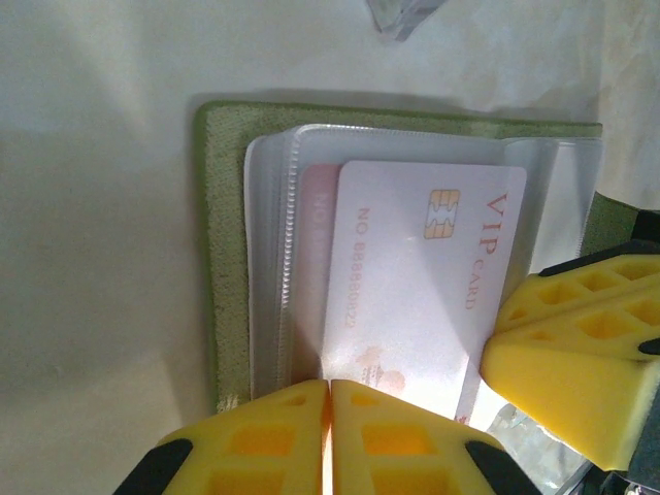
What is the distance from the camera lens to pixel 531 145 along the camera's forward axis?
4.80 inches

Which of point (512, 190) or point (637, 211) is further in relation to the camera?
point (637, 211)

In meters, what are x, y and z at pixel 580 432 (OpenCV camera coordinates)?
(0.065, 0.046, 0.101)

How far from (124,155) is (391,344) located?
0.234 ft

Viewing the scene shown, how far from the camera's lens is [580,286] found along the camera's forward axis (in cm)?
12.1

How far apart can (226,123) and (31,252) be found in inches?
1.44

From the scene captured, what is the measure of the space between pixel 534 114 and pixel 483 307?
0.066 meters

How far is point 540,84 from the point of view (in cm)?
12.7

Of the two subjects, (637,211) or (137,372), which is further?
(637,211)

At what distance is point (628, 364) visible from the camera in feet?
0.296

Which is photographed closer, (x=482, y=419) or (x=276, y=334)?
(x=276, y=334)

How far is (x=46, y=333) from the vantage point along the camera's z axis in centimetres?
6.4

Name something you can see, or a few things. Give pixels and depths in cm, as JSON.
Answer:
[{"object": "pale pink card", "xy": [318, 206], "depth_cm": 7.9}, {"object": "white card", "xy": [413, 278], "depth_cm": 9.6}, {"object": "card holder", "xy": [222, 258], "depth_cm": 7.6}]

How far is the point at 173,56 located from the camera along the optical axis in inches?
2.53

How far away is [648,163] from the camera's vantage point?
201 millimetres

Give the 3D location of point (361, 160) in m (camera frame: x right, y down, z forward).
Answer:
(0.008, -0.018, 0.082)

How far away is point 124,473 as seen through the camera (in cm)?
7.9

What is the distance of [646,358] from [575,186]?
78 mm
